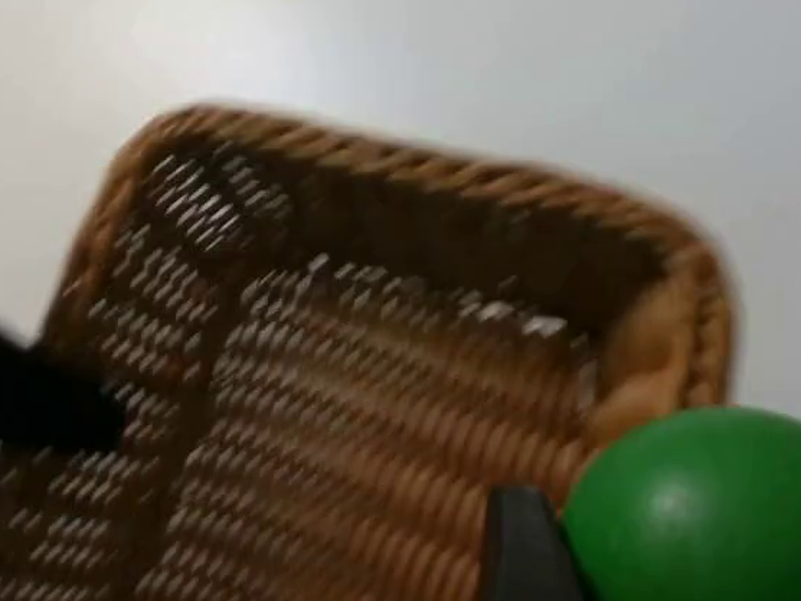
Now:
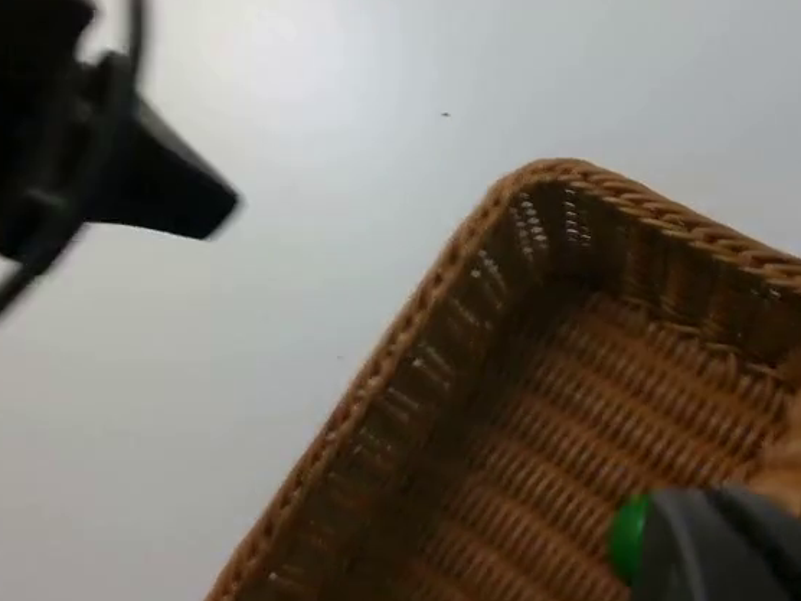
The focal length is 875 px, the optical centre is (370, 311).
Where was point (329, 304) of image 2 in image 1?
hidden
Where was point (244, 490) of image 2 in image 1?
hidden
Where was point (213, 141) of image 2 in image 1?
hidden
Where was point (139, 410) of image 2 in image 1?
hidden
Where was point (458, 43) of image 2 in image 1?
[475, 8]
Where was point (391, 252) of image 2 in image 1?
hidden
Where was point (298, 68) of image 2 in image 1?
[284, 34]
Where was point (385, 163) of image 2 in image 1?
hidden
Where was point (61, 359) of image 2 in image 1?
out of view
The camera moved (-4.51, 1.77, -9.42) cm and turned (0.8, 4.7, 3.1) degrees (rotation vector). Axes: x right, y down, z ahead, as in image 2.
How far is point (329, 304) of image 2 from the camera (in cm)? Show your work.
Same point in image 1: hidden, so can't triangulate
Depth by eye ≈ 49.3 cm
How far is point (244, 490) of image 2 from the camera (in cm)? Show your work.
Same point in image 1: hidden, so can't triangulate
Depth by eye ≈ 47.2 cm
